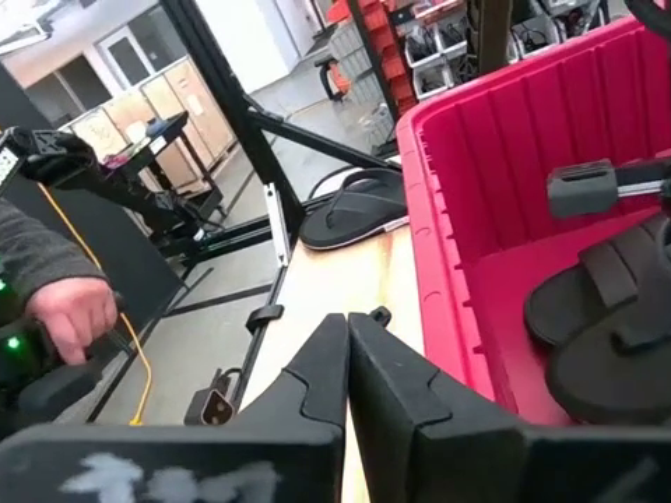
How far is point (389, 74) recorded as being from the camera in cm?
283.0

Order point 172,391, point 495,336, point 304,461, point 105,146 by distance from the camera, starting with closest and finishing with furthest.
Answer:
point 304,461 → point 495,336 → point 172,391 → point 105,146

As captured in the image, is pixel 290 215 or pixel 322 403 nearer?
pixel 322 403

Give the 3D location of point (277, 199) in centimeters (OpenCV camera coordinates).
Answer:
(-10.7, -9.5, 81.9)

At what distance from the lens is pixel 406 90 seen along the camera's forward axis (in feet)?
9.374

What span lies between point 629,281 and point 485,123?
199 millimetres

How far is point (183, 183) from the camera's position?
4128 millimetres

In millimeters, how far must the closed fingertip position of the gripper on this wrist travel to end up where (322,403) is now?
47

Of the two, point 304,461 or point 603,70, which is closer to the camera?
point 304,461

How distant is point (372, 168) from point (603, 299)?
1.542 ft

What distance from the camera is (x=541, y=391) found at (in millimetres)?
393

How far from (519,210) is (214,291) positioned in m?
2.599

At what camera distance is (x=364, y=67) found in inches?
119.83

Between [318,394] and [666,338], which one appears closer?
[318,394]

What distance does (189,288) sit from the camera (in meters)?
3.104

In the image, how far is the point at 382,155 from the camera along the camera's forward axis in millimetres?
3231

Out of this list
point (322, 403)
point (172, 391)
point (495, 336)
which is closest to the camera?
point (322, 403)

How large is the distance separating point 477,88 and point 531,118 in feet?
0.206

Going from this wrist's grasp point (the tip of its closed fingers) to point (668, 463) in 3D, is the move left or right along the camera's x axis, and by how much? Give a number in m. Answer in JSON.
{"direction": "right", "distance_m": 0.024}

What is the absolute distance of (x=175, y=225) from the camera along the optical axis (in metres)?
0.917

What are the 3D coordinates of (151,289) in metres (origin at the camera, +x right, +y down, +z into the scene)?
(-1.212, 0.253, 2.891)

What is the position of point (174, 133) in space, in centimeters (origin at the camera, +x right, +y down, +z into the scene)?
(-123.5, -90.0, 337.0)

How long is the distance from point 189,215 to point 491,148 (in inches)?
24.88

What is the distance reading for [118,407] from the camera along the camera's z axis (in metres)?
2.297

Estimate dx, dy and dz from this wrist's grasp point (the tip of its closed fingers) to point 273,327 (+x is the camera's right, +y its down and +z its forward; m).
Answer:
(-0.093, 0.090, 0.539)

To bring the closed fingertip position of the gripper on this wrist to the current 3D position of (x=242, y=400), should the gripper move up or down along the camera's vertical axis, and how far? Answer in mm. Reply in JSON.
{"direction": "down", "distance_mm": 166}

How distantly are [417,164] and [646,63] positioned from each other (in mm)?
250
